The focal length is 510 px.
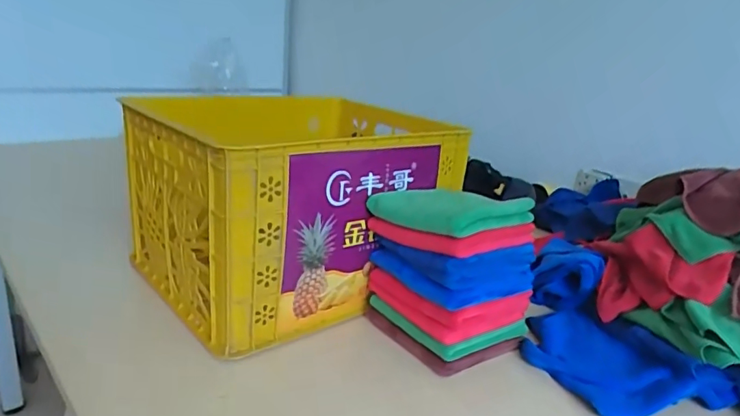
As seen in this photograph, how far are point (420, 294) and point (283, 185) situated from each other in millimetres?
246

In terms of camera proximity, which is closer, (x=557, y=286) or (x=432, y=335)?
(x=432, y=335)

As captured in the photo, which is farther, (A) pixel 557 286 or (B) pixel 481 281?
(A) pixel 557 286

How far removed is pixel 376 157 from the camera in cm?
78.5

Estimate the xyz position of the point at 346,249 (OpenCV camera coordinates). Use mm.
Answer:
(-36, 62, 766)

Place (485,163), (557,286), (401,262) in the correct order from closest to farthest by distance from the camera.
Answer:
(401,262) < (557,286) < (485,163)

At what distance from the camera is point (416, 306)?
72.0 centimetres

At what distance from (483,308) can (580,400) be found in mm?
167

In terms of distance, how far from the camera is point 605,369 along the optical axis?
28.69 inches

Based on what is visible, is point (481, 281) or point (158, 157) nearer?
point (481, 281)

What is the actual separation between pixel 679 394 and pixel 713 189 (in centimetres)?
38.0

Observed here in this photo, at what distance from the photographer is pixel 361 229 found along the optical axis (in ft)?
2.57

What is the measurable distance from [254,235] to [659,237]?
26.15 inches

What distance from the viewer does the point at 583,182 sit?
60.21 inches

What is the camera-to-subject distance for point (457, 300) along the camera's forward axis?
67.2cm

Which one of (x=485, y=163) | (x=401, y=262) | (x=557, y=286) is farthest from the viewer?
(x=485, y=163)

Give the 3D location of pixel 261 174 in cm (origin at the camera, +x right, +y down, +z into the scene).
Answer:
(-13.4, -4.2, 62.7)

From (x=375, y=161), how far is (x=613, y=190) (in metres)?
1.03

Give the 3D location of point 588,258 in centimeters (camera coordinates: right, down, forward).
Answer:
(39.8, 9.2, 92.6)

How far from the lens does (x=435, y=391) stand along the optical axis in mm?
684

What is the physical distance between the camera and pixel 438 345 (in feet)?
2.28

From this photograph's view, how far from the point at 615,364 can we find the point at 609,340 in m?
0.07

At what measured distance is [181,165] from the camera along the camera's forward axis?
72.4 centimetres
